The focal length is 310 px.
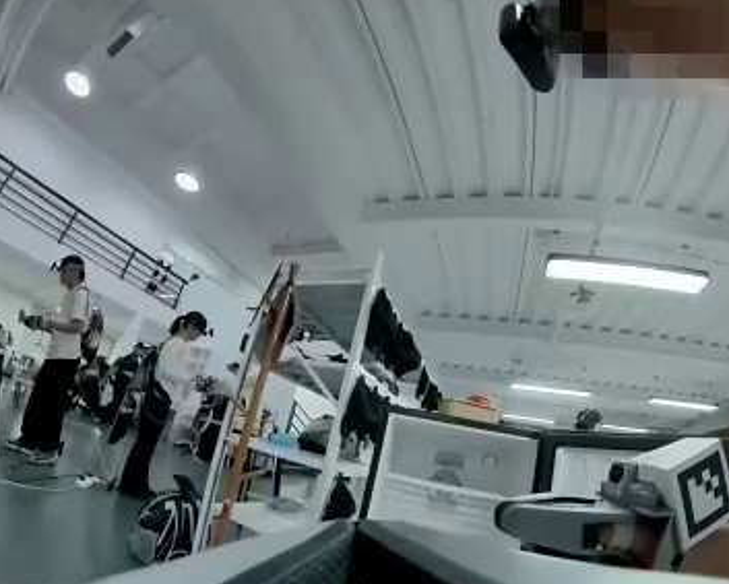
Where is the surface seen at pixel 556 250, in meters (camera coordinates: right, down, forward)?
(1.547, -0.390, 2.382)

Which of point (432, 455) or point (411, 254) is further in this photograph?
point (411, 254)

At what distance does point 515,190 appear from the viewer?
206.7 cm

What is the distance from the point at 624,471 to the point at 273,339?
102.2cm

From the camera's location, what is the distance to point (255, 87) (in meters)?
1.543

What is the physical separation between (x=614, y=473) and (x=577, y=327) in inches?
149.67

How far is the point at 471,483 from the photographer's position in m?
0.791

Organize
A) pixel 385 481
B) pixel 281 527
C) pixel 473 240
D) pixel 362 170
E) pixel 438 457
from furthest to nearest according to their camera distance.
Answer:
1. pixel 473 240
2. pixel 362 170
3. pixel 281 527
4. pixel 438 457
5. pixel 385 481

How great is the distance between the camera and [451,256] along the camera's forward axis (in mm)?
2867

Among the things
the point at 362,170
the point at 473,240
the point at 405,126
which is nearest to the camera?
the point at 405,126

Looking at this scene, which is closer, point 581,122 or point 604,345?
point 581,122

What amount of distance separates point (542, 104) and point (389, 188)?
1163 millimetres

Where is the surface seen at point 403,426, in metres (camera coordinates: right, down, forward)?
(0.107, 0.348, 0.759)

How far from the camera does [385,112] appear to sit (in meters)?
1.814

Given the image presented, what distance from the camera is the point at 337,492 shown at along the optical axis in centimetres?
104.4

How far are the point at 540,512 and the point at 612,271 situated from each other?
7.518 feet

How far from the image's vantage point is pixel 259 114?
1.683m

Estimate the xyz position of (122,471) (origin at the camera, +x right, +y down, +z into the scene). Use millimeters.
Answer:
(-1872, 1276, 1728)

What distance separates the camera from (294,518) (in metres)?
1.286

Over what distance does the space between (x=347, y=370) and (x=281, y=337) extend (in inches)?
12.37

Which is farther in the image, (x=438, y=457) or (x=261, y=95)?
(x=261, y=95)

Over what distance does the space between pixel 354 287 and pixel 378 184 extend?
1121 mm

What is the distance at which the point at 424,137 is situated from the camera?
191.1 cm
